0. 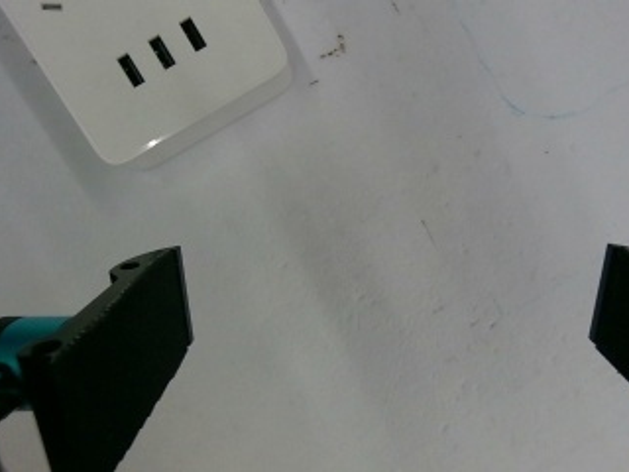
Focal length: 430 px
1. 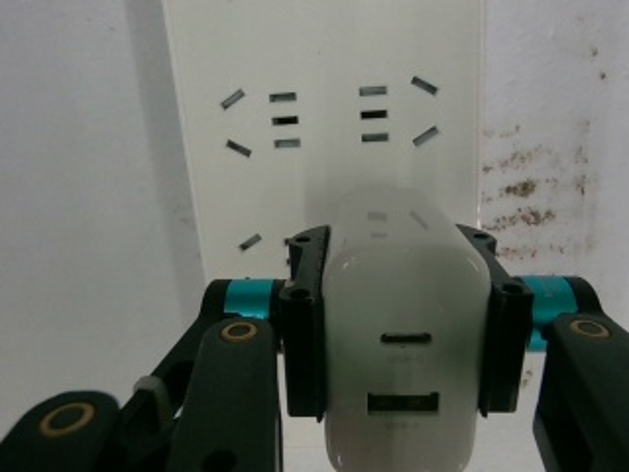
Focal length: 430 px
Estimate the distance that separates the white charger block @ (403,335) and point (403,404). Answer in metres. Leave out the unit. 0.014
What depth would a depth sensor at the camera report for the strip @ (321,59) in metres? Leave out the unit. 0.117
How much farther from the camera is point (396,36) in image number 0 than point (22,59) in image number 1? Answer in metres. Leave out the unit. 0.041
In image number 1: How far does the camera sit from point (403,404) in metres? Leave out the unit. 0.079
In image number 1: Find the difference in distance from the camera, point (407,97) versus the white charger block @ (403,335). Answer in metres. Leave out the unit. 0.042
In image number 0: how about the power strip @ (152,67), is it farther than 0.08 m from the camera yes
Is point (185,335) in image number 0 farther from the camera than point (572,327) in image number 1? yes
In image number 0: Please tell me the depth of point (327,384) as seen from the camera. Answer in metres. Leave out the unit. 0.214
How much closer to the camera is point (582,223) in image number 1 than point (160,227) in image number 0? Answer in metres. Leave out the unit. 0.058
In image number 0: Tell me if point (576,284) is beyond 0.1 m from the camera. yes
